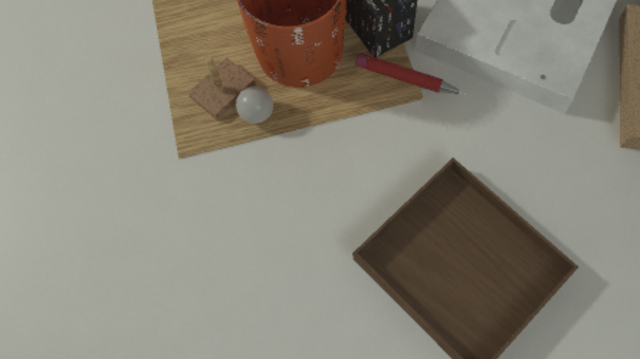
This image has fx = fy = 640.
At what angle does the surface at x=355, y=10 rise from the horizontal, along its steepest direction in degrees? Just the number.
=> 90
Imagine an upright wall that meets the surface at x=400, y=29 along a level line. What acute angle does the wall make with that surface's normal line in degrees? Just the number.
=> 90
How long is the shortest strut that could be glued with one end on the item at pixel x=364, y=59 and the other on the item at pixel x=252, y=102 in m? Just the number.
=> 0.104
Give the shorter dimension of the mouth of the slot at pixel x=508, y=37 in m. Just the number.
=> 0.014
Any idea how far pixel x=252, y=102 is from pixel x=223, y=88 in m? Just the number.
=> 0.055
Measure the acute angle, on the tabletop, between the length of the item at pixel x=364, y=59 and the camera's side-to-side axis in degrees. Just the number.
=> 22
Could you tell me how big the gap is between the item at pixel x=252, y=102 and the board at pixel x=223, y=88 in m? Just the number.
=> 0.009
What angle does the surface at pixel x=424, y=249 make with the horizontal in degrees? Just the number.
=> 0
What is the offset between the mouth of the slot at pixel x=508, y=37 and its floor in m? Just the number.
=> 0.003
